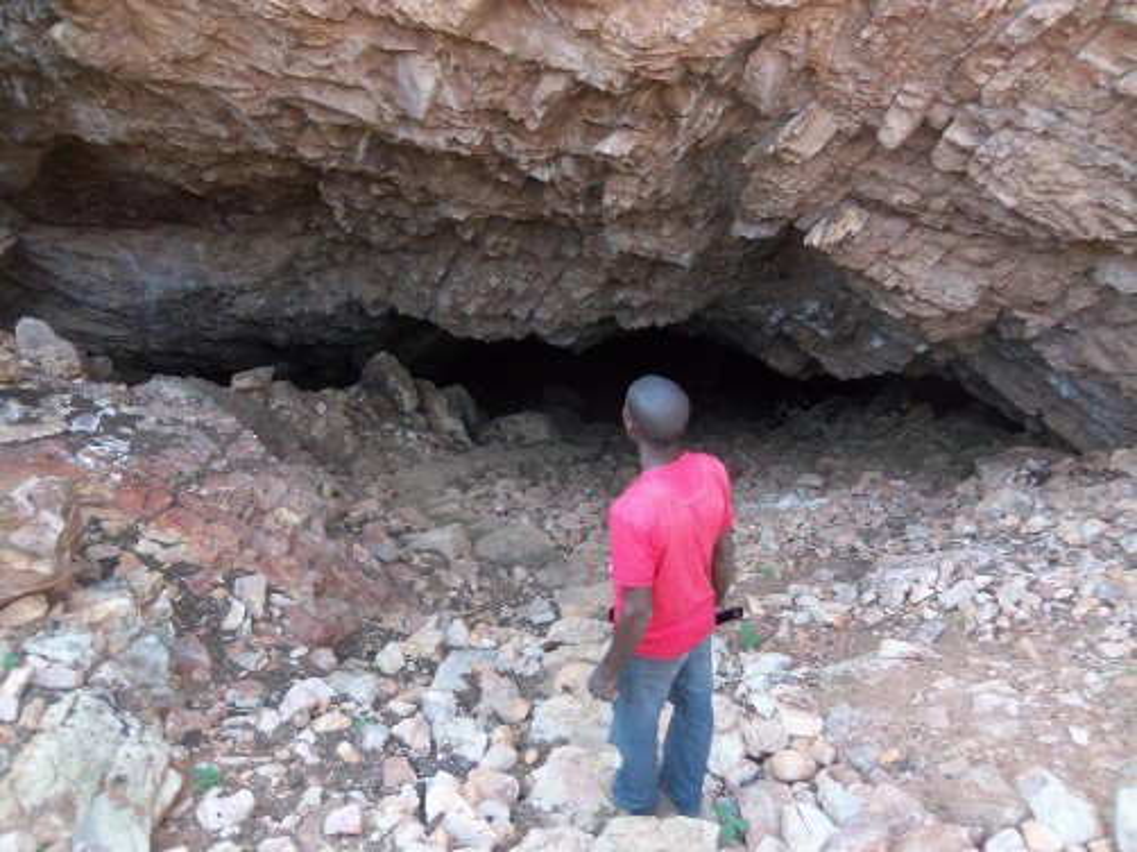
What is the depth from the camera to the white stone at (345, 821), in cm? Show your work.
Opposite edges: (324, 820), (363, 820)
Physical size across the line of sight: about 10.2 cm
Size in the image = 363 - 324 = 39 px
Focal length: about 970 px
Distance = focal length * physical size / size in the image = 970 * 10.2 / 39 = 253.7 cm
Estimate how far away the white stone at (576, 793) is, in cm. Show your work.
Opposite edges: (526, 796), (611, 796)
Physical size across the line of sight: about 23.8 cm
Size in the image = 611 - 526 = 85 px
Distance = focal length * physical size / size in the image = 970 * 23.8 / 85 = 271.6 cm
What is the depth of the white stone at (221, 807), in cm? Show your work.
Opposite edges: (195, 807), (255, 807)
Physical size across the line of sight: about 15.3 cm
Size in the image = 255 - 195 = 60 px
Distance = focal length * physical size / size in the image = 970 * 15.3 / 60 = 247.3 cm
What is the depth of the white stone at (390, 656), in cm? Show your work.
Opposite edges: (391, 641), (391, 675)
Physical size across the line of sight: about 11.5 cm
Size in the image = 675 - 641 = 34 px
Distance = focal length * physical size / size in the image = 970 * 11.5 / 34 = 328.1 cm
